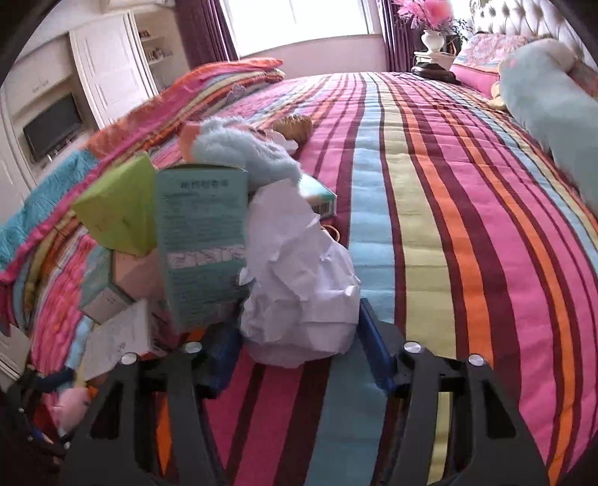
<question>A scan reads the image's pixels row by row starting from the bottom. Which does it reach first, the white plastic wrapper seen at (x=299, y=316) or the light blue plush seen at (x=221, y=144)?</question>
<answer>The white plastic wrapper</answer>
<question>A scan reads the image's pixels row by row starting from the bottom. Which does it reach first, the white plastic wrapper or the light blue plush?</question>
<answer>The white plastic wrapper</answer>
